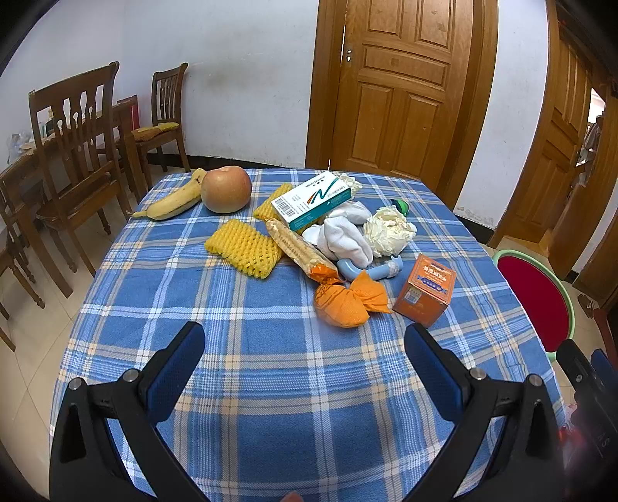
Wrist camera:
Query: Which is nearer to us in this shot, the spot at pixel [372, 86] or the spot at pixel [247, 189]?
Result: spot at pixel [247, 189]
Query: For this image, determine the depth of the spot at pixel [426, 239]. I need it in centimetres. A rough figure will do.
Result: 31
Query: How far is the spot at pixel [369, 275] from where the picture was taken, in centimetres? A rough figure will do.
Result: 23
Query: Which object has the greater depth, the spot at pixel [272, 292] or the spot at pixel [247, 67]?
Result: spot at pixel [247, 67]
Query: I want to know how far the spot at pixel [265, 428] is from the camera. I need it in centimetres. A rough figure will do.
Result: 13
